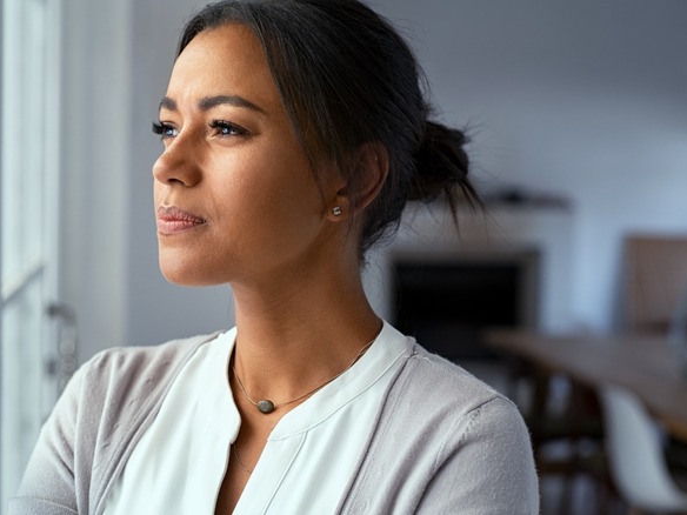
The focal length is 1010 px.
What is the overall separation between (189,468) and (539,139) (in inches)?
242

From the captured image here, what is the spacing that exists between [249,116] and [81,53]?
1333 mm

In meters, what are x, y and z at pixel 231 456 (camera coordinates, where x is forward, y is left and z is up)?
(1.16, 0.13, -0.23)

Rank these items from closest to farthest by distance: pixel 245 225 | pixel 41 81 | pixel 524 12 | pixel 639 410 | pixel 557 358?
1. pixel 245 225
2. pixel 41 81
3. pixel 639 410
4. pixel 557 358
5. pixel 524 12

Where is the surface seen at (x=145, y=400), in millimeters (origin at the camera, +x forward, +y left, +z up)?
(1208, 234, -169)

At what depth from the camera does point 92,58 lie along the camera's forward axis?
2257mm

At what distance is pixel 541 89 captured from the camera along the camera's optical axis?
22.9 feet

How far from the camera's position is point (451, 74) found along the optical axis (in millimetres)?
6818

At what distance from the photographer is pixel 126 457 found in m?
1.16

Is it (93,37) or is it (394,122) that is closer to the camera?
(394,122)

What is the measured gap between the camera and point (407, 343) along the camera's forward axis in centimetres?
120

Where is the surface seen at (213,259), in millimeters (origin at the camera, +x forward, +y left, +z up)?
(1061, 135, -2)

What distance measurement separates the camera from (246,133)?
3.49 ft

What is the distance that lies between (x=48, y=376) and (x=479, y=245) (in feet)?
15.8

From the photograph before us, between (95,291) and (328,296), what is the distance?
1.25 meters

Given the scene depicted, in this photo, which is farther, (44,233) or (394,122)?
(44,233)

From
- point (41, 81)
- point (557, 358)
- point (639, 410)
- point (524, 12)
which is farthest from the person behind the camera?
point (524, 12)

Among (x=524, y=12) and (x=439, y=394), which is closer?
(x=439, y=394)

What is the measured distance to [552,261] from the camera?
693cm

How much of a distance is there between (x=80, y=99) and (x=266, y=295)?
1291mm

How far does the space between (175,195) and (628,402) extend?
245cm

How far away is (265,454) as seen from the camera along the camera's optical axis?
1.12 m

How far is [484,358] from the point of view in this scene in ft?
23.1
